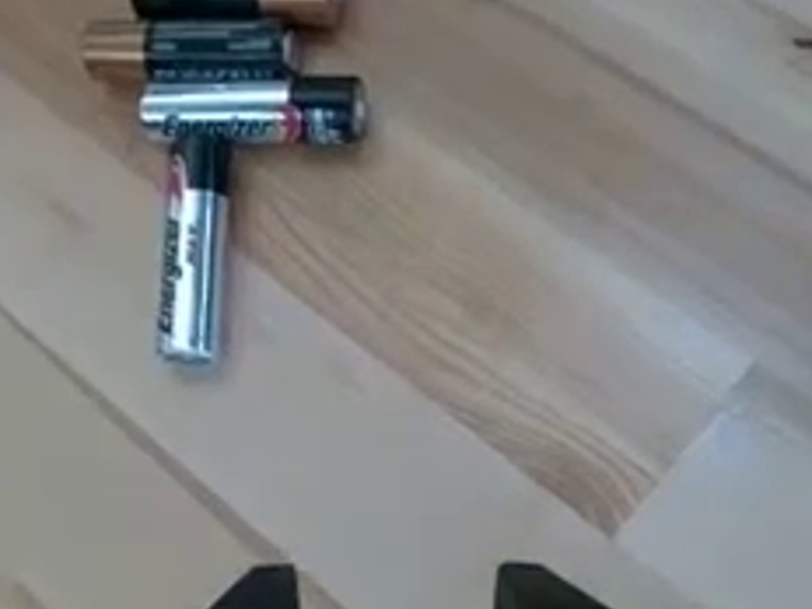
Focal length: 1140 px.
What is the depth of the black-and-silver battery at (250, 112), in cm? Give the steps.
Real size ≈ 5.0 cm
Endpoints: (141, 112), (365, 112)
Size in pixels = 365 - 141 = 224 px
Distance = focal length · real size / size in pixels = 1140 · 5.0 / 224 = 25.4 cm
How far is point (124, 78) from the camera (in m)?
0.261
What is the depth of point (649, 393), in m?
0.220
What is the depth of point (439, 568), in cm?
22.5
